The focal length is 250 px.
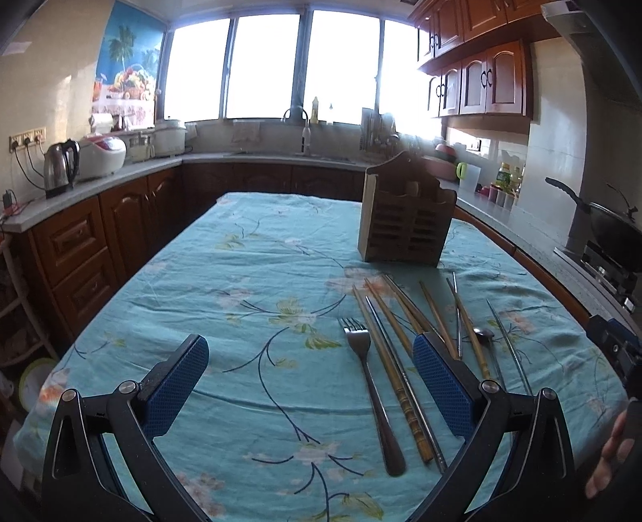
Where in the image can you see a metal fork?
(371,386)

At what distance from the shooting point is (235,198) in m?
0.64

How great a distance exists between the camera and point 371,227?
36.5 centimetres

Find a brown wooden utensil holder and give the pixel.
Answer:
(407, 225)

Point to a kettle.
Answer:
(60, 169)

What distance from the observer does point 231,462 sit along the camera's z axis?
11.8 cm

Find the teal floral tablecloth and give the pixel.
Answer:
[249, 289]

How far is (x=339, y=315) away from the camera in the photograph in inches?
10.66

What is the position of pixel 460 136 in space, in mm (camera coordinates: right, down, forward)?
(1234, -1040, 1555)

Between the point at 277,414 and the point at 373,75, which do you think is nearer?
the point at 277,414

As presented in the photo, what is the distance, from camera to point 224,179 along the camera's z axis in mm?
1368

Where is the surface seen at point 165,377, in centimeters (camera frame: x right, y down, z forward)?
(-5.0, 3.9, 6.9)

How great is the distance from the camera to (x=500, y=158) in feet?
3.59

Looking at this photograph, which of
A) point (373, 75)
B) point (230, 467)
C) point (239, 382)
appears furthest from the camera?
point (373, 75)

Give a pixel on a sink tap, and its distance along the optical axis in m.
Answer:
[307, 132], 1.594 m

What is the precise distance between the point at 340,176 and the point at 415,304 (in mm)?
1187

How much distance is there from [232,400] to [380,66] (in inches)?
92.76

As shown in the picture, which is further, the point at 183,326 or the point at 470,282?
the point at 470,282

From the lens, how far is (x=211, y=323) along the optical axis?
0.24 m

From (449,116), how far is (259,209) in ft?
5.11

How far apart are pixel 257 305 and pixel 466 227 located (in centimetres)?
68.6

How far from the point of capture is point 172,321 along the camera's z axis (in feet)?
0.75
